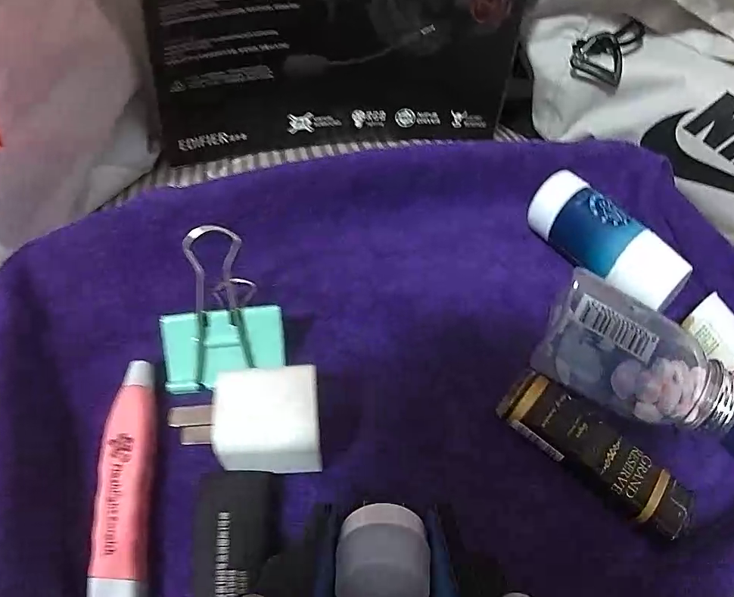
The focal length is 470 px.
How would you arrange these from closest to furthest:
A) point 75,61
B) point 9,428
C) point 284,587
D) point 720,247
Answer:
point 284,587
point 9,428
point 75,61
point 720,247

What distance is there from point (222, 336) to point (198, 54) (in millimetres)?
165

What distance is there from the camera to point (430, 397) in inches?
6.09

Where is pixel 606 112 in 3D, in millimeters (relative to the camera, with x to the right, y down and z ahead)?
(149, -128, 256)

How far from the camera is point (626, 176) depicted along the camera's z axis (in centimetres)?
23.3

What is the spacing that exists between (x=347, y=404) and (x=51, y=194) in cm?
18.5

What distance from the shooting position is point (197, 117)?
0.242 m

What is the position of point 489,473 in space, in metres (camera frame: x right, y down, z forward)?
(0.039, 0.055, 0.136)

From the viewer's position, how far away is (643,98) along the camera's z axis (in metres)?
0.235

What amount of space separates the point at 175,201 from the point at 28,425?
0.340 ft

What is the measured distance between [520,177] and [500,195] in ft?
0.050

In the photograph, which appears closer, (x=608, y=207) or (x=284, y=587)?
(x=284, y=587)

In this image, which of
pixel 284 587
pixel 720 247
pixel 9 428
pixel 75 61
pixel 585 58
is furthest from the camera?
pixel 585 58

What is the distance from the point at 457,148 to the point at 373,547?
0.179 m

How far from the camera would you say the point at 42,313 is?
15.3cm

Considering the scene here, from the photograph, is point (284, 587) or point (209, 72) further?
point (209, 72)

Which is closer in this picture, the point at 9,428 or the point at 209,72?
the point at 9,428

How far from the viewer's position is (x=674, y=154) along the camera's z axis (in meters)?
0.237

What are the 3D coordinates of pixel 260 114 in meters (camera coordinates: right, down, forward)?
(-0.061, -0.109, 0.252)

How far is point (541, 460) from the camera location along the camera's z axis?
140 mm

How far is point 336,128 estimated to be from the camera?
0.893ft

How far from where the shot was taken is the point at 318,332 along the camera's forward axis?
17.2 cm

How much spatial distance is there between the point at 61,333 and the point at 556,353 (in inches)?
7.31
